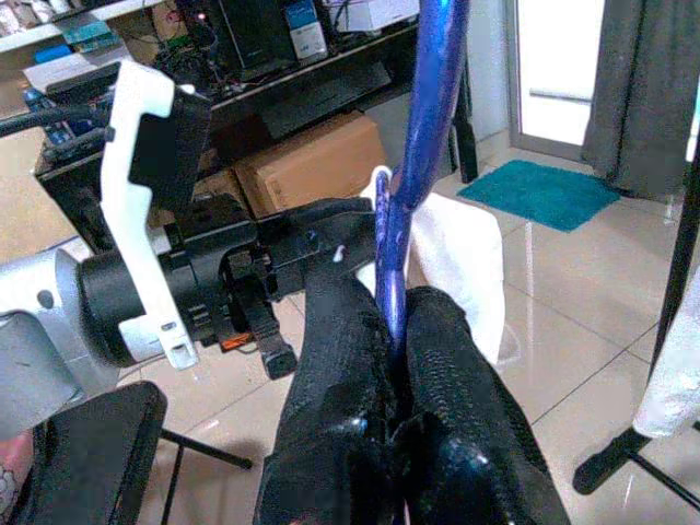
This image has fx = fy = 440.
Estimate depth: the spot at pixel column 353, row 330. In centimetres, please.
6.9
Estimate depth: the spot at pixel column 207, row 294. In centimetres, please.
17.1
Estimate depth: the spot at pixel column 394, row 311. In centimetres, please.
7.7
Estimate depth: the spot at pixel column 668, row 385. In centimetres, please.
57.3
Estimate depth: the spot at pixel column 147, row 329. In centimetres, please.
17.4
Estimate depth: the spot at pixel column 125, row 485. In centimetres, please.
75.0
